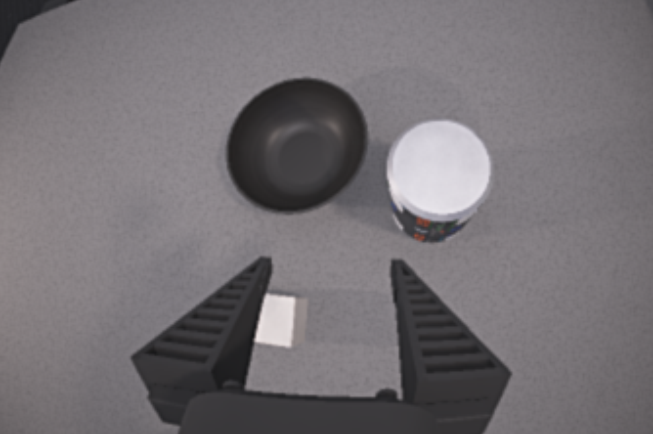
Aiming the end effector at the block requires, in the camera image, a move down.
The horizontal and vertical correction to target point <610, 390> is 25.9 centimeters to the right and 20.4 centimeters down.
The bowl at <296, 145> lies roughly 25.2 centimeters from the fingertips.
